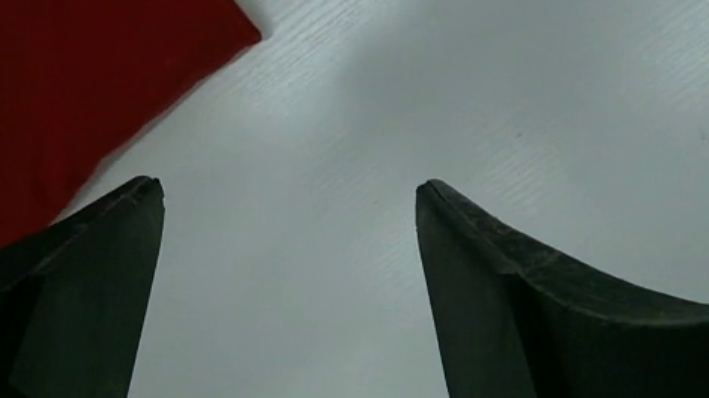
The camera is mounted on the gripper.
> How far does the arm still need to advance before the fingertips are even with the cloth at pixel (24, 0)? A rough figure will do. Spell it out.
Fifteen centimetres
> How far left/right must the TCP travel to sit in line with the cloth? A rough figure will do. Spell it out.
Fourteen centimetres left
